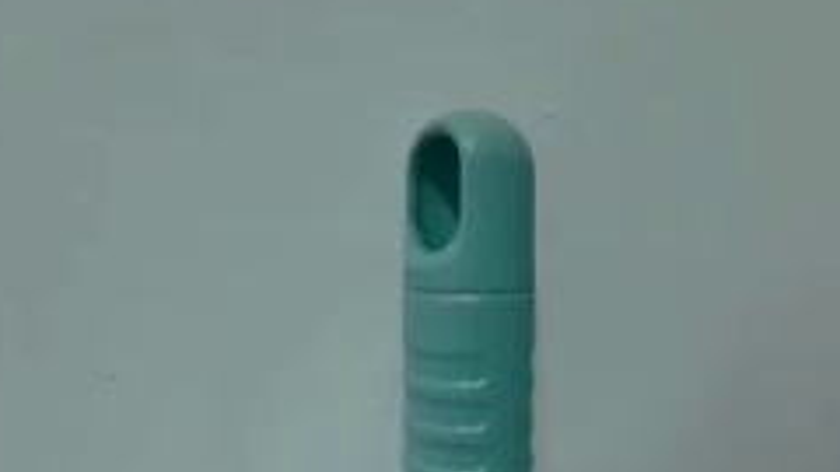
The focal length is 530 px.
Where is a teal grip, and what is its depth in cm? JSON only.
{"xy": [470, 180], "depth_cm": 8.7}
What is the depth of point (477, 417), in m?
0.09
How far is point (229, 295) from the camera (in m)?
0.08
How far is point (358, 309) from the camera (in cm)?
8.9
